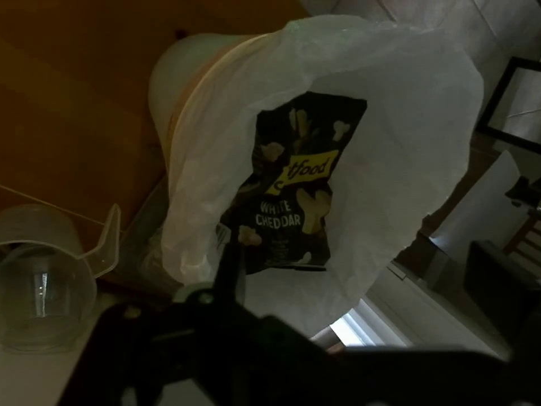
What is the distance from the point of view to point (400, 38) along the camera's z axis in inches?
9.58

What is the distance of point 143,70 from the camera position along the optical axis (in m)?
0.50

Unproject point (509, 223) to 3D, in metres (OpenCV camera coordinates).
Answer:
(1.111, 0.096, 1.905)

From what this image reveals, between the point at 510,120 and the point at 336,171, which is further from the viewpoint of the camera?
the point at 510,120

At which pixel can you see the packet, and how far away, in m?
[291, 192], 0.355 m

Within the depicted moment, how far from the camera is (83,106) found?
48.9 cm

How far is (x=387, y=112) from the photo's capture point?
1.055 ft

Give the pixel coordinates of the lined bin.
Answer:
[183,76]

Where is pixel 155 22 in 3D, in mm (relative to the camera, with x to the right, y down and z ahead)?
(-133, -208, 481)

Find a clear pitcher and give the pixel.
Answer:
(23,276)

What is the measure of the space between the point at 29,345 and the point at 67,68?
30.3cm

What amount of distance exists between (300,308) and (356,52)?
223 mm

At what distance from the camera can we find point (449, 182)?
31.2cm

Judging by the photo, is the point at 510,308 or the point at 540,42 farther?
the point at 540,42

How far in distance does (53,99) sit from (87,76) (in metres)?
0.04

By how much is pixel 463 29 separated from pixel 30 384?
185.7 centimetres

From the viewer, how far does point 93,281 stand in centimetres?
46.9

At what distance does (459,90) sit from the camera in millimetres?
277

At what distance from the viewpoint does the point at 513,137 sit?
195.6 centimetres

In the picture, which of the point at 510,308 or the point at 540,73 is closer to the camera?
the point at 510,308
